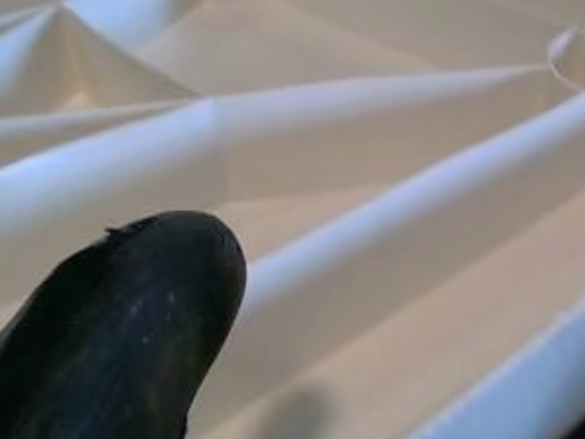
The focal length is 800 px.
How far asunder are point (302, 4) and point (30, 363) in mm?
315

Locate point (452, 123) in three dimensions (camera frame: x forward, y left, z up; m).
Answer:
(0.238, -0.049, 0.029)

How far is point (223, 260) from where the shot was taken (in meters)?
0.102

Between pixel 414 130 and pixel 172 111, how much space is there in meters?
0.071

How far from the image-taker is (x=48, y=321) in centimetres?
7.3

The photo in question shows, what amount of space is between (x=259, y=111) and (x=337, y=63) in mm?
106

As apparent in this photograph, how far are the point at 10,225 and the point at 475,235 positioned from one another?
0.112 meters

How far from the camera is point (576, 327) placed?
14.7cm

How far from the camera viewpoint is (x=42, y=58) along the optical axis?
0.921ft

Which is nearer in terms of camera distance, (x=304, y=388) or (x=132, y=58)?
(x=304, y=388)

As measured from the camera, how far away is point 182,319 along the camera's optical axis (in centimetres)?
8.4

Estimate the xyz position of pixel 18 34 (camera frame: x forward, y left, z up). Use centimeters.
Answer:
(27.6, 8.9, 6.2)

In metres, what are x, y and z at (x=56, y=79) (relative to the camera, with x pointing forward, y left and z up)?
(0.285, 0.080, 0.048)

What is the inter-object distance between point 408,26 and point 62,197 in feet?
0.585

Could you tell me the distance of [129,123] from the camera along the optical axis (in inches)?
8.20

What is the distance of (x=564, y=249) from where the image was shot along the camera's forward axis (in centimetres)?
21.3

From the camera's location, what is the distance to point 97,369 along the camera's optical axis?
69mm

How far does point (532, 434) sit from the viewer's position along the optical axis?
155 millimetres

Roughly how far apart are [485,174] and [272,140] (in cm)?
6.0
